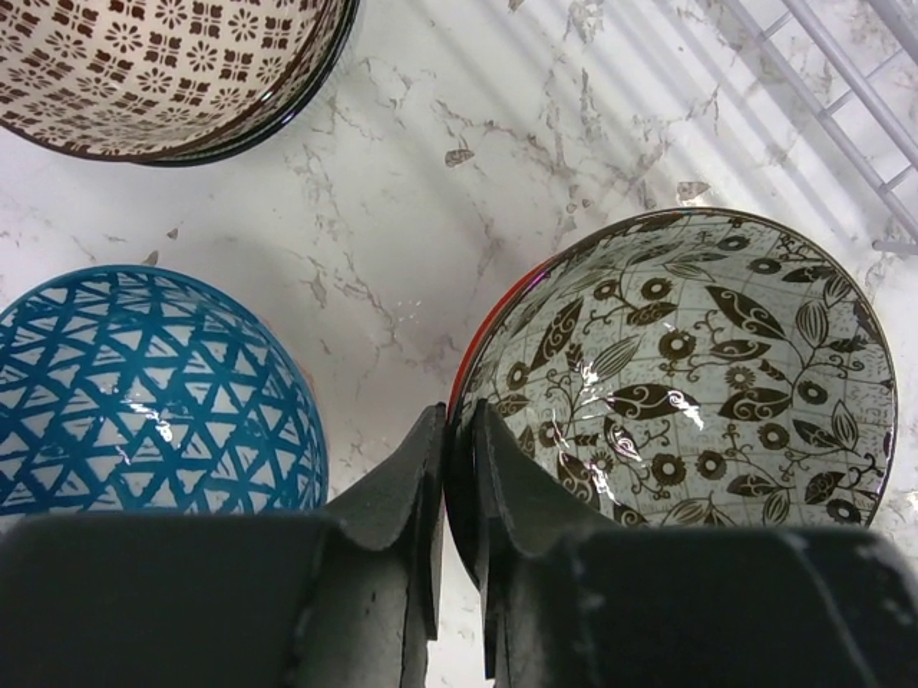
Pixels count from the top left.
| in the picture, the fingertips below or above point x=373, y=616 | Above |
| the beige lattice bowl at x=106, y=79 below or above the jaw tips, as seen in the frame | Above |
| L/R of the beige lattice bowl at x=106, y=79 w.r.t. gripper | Left |
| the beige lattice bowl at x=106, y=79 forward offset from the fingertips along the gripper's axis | 9.0 centimetres |
